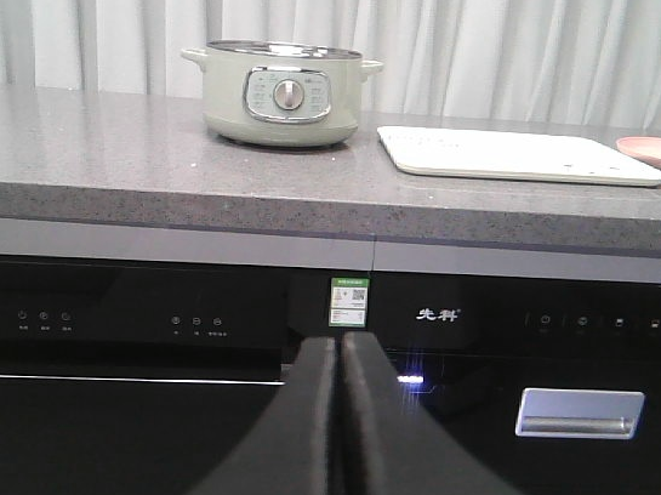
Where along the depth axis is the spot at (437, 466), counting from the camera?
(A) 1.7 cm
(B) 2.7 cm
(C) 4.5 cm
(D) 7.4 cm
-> D
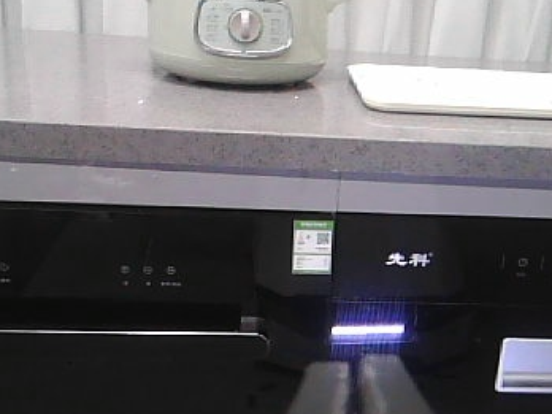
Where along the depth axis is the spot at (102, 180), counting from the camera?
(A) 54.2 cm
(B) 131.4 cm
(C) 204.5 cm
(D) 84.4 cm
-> D
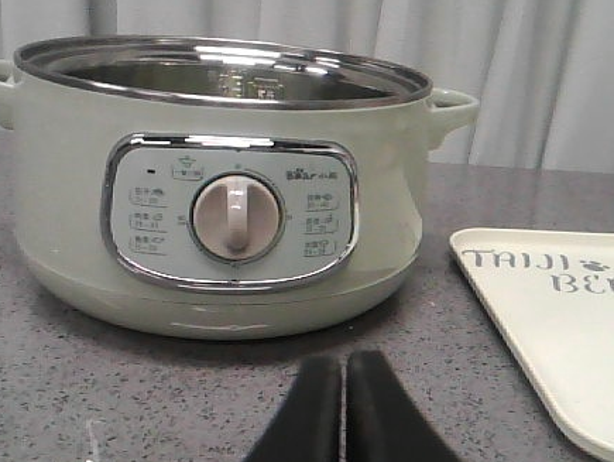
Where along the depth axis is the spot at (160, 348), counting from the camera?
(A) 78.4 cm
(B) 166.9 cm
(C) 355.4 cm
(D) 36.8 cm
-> D
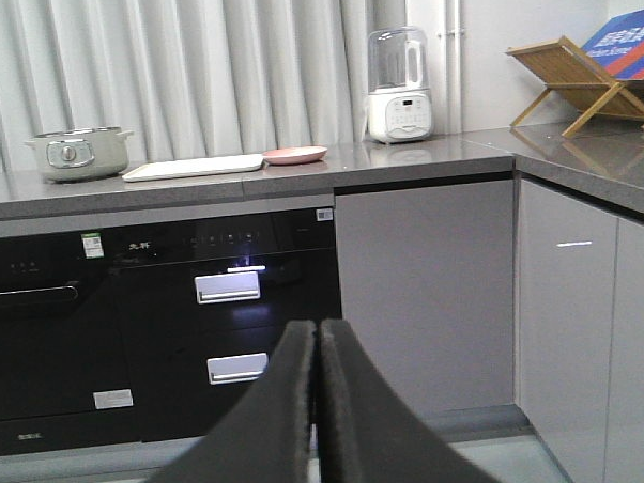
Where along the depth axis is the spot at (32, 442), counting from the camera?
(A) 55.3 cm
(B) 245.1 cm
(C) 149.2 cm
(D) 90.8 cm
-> C
